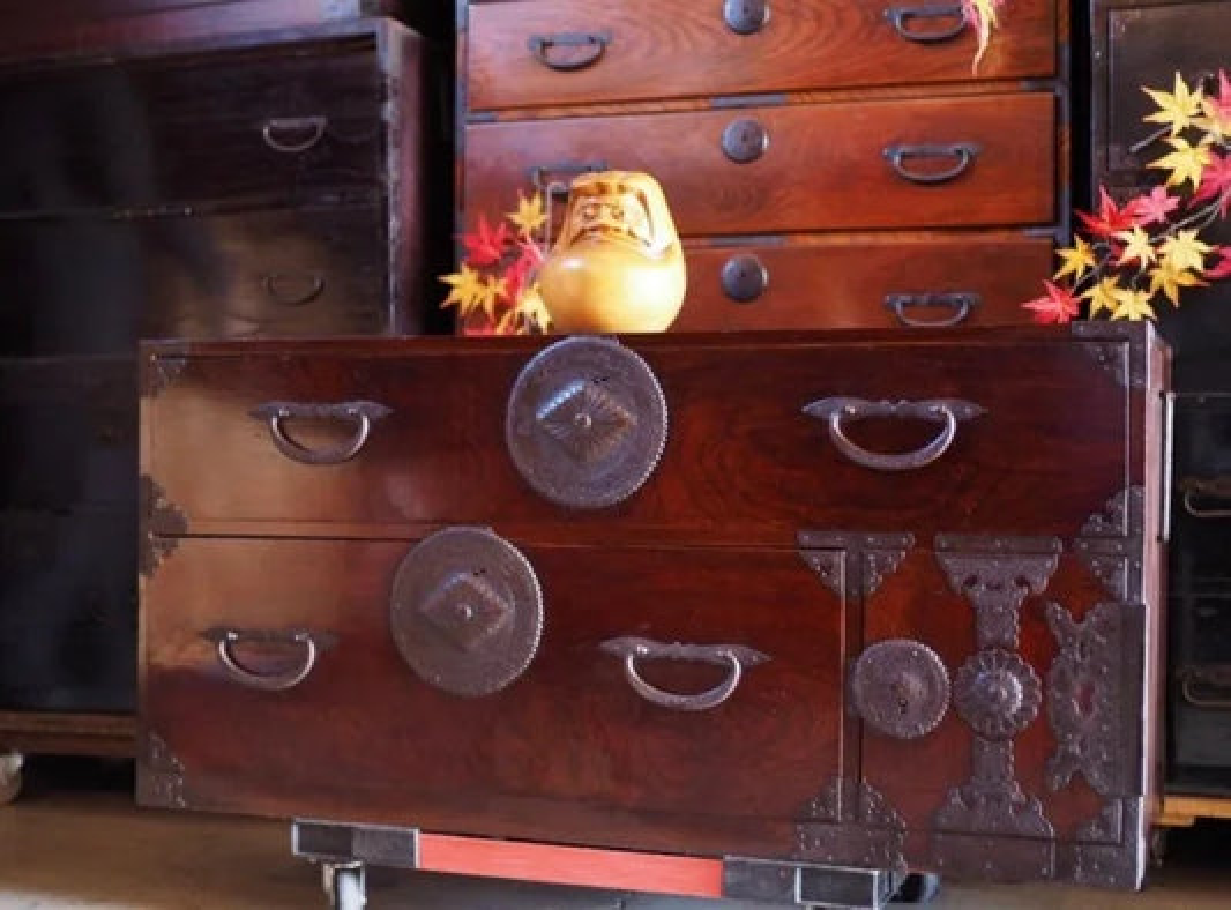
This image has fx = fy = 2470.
**Before I go further, how long is the antique wooden tansu chest located at x=666, y=594 in meters? Answer in a sentence.**
Taking its longest dimension, the antique wooden tansu chest located at x=666, y=594 measures about 1.06 m.

**The round iron medallion located at x=585, y=421 less wide than 0.2 m? True or false?**
true

**Find the depth of the round iron medallion located at x=585, y=421. Give it in meters. Answer in a sentence.**
The estimated depth of the round iron medallion located at x=585, y=421 from the camera is 2.59 m.

**Need depth of the antique wooden tansu chest located at x=666, y=594 from the camera. Give it in meters. Answer in a sentence.**
From the lens, the antique wooden tansu chest located at x=666, y=594 is about 2.58 m away.

**Guess the length of the large drawer front located at x=705, y=456. Give it in meters. Answer in a sentence.**
The longest measurement of the large drawer front located at x=705, y=456 is around 1.02 m.

